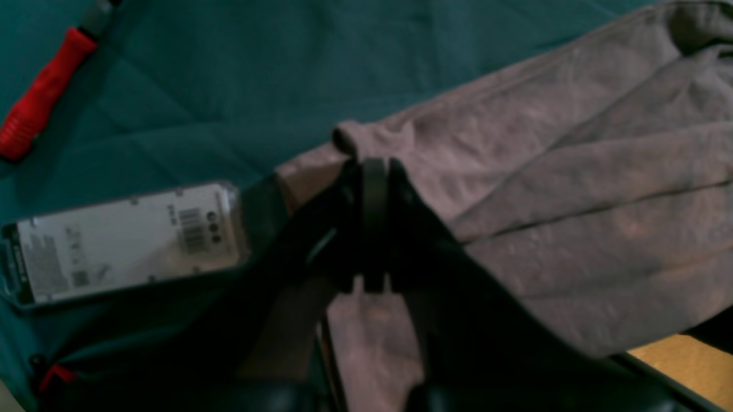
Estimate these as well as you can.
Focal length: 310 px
1. What's the distance from my viewpoint to the spot at pixel (638,221)? Report lengths in mm. Number only.
185
2. What's the depth to the spot at pixel (56,44)? Report lengths in mm. Number only.
170
3. Please report the distance between the lens and the spot at pixel (109,122). Report lengths in mm. Number only.
172
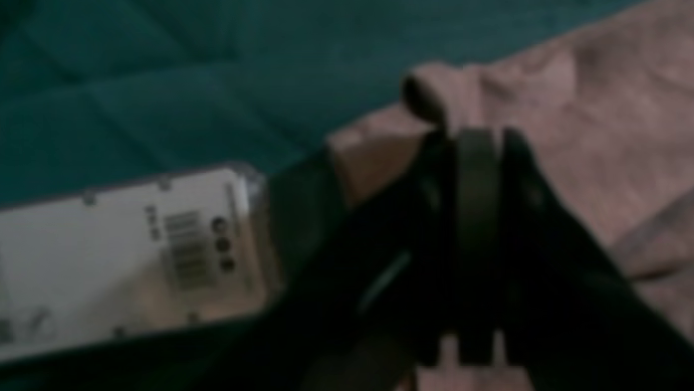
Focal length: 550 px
4. What's the distance from my viewpoint to the spot at pixel (220,42)? Report lengths in mm. Number only.
190
5. What's the depth to the spot at pixel (636,204)? Report lengths in mm. Number only.
150
6. Please report the distance between the lens and the spot at pixel (156,1). Report lengths in mm. Number only.
195
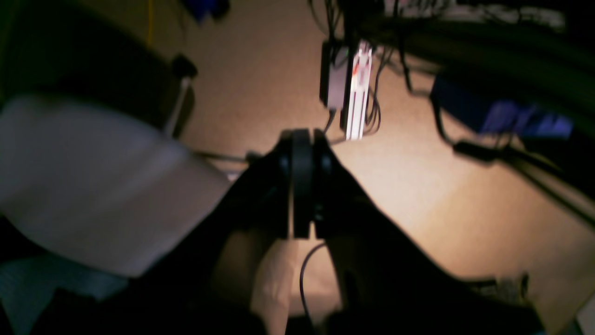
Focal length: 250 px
7. What's the distance from my viewpoint to the spot at pixel (516,114)? Report lengths in mm. Number only.
230
8. What's the depth to the spot at pixel (450,108)? Report lengths in mm. Number only.
294
9. Please report the distance between the lens and the spot at pixel (523,110). Report lengths in mm. Number only.
228
